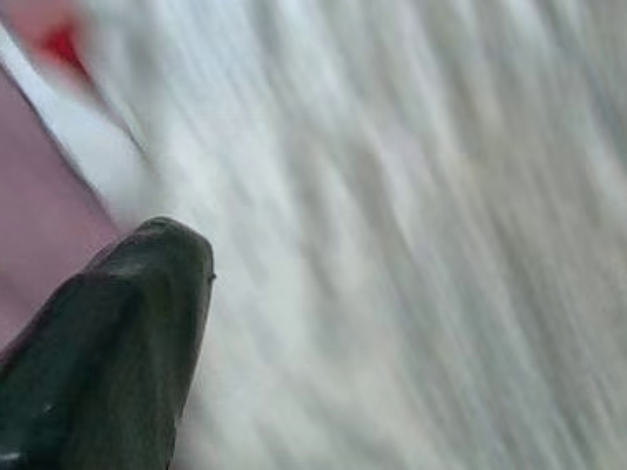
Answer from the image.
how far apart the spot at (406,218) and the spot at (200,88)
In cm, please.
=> 9.3
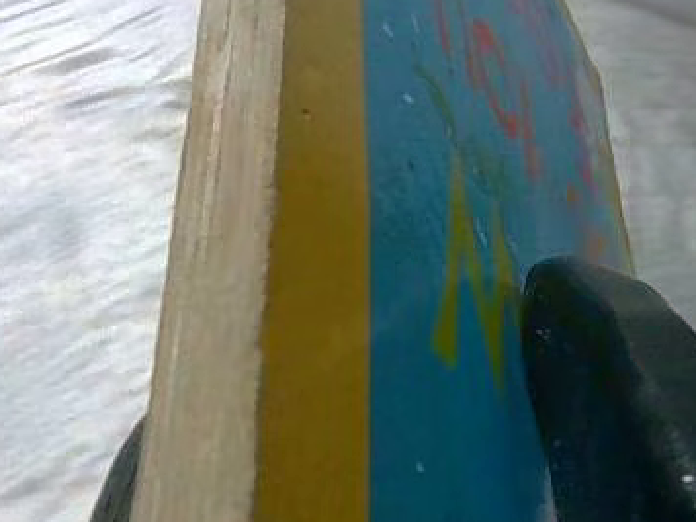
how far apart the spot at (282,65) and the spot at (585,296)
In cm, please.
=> 4.1
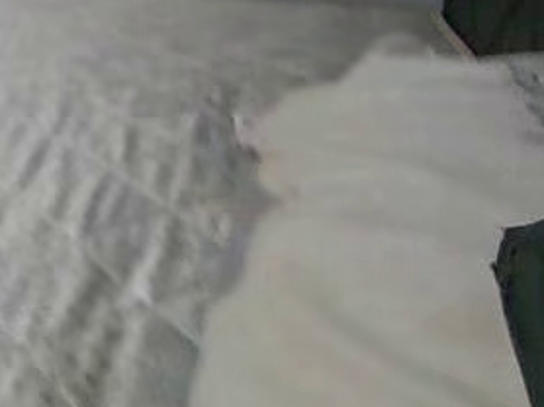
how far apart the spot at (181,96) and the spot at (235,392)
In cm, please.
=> 62.8
